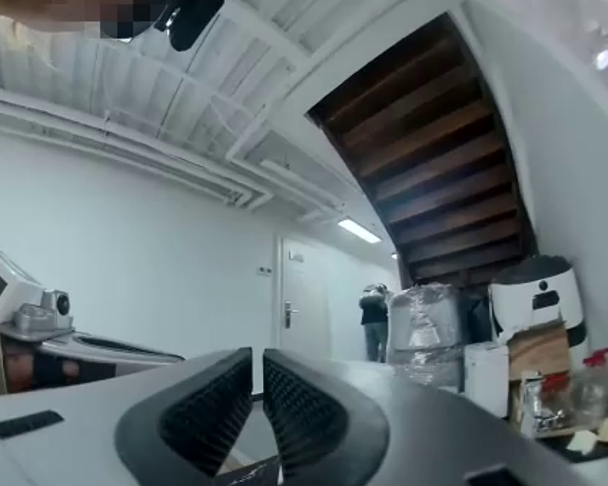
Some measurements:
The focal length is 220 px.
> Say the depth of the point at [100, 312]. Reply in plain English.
The depth is 4.0 feet.
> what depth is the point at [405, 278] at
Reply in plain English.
About 8.2 feet.
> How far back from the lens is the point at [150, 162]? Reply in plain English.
The depth is 5.8 feet.
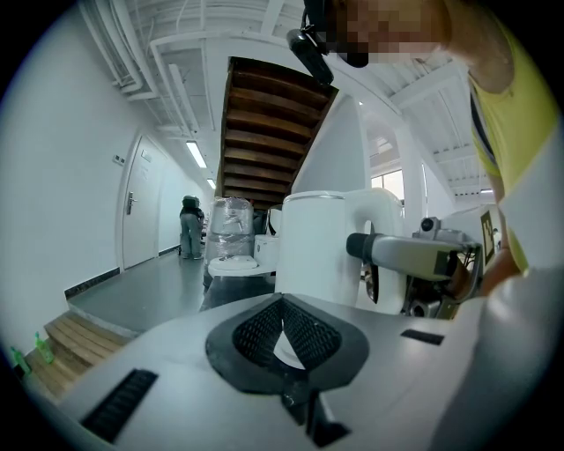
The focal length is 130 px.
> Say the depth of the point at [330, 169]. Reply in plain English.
The depth is 5.1 feet.
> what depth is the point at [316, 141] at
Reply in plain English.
About 6.1 feet.
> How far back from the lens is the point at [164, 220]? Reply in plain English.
The depth is 7.6 feet.
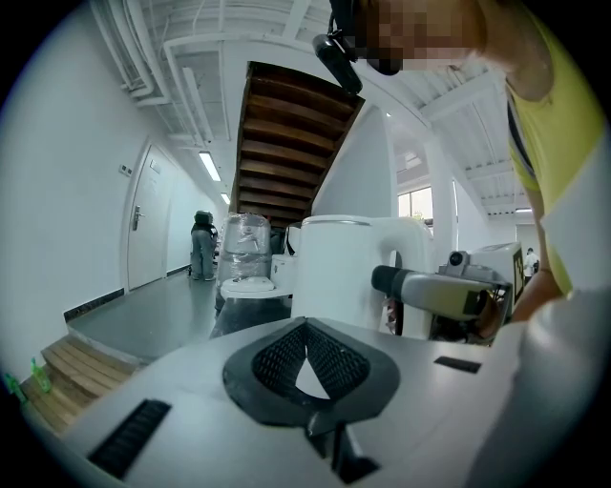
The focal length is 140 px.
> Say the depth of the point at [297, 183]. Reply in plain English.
The depth is 7.2 feet.
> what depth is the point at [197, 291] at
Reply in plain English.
About 6.3 feet.
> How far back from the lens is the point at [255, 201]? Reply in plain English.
The depth is 7.3 feet.
